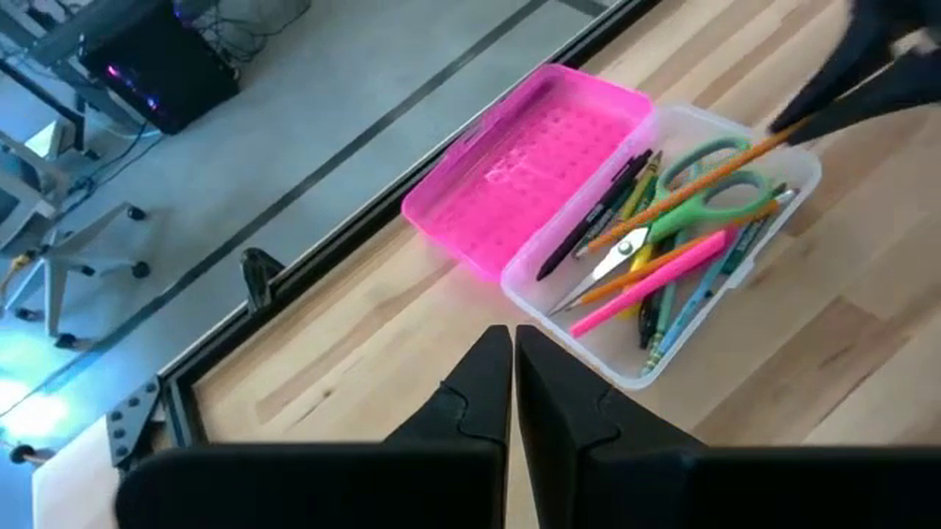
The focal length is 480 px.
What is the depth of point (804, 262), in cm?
33.3
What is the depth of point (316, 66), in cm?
245.8
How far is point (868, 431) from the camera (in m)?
0.274
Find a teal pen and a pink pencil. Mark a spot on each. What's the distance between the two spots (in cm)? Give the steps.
Teal pen: pixel (703, 291), depth ≈ 33.1 cm
Pink pencil: pixel (721, 240), depth ≈ 33.2 cm
Difference across the image ≈ 3.8 cm
Depth difference = 33.2 − 33.1 = 0.1 cm
Distance = √(difference across the image² + depth difference²) = √(3.8² + 0.1²) = 3.8 cm
